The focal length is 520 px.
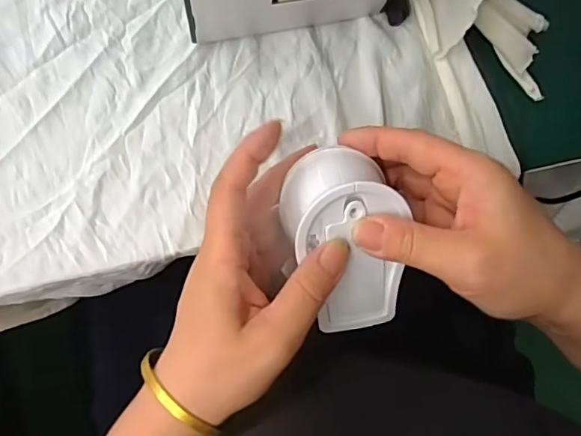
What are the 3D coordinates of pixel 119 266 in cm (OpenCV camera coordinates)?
(-10.6, 3.0, 32.0)

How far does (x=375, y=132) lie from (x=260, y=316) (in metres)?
0.119

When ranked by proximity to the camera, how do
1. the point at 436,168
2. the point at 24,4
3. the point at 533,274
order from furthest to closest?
the point at 24,4, the point at 436,168, the point at 533,274

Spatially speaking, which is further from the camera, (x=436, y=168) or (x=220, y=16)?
(x=220, y=16)

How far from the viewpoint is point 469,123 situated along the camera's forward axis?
34.0 centimetres

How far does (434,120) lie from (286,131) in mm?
100

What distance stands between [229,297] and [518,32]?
0.252m

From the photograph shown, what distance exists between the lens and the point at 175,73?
327 millimetres

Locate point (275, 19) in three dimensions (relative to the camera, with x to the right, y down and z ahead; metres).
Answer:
(-0.010, -0.129, 0.333)

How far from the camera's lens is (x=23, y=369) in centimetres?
93.6

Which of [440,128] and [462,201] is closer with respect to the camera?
[462,201]

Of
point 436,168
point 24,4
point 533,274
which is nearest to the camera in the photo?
point 533,274

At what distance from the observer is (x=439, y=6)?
1.070 feet

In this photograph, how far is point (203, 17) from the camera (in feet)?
1.061

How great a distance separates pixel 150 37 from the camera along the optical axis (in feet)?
1.071

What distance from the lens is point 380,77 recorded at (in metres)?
0.340

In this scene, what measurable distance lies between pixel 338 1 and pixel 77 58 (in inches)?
6.67

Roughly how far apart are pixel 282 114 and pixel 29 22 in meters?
0.166

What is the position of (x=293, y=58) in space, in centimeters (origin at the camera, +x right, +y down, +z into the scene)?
(0.2, -10.4, 33.5)

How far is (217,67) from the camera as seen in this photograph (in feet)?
1.085

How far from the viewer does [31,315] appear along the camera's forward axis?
384mm

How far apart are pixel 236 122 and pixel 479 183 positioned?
0.157 metres
